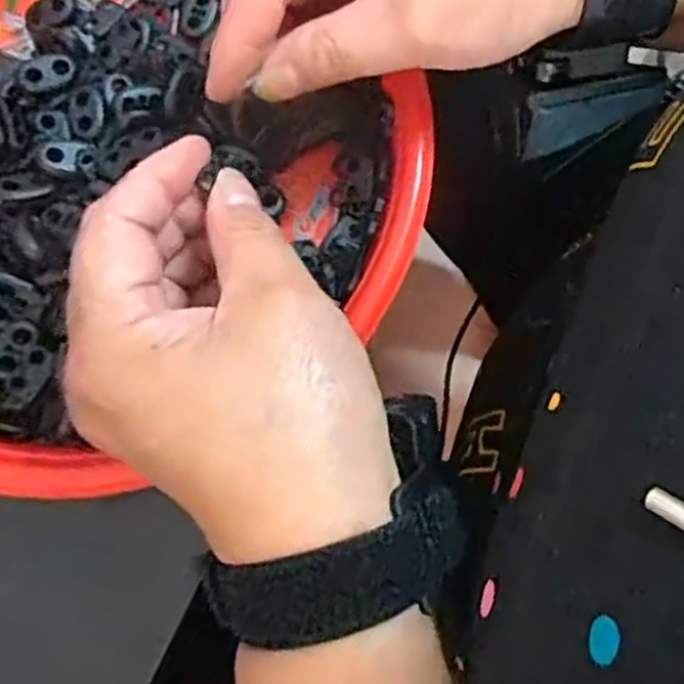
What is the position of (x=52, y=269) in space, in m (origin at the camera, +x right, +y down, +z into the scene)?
(-0.103, -0.030, 0.312)

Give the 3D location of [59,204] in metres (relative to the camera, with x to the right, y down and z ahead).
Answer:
(-0.103, -0.055, 0.316)

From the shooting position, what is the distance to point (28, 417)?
0.308 m

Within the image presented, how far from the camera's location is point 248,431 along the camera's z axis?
0.688ft

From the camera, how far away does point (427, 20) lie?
23.0cm

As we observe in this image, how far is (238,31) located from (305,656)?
17.8 cm

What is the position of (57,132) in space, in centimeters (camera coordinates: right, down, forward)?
(-10.5, -8.2, 31.4)

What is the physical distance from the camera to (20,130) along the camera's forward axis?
0.318m

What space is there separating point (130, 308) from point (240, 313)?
2.8cm

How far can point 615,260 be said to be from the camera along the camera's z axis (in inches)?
9.24

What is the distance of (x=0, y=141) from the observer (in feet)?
1.051

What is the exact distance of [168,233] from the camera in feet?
0.857

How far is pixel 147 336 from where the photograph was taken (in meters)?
0.219

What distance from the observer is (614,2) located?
0.787ft
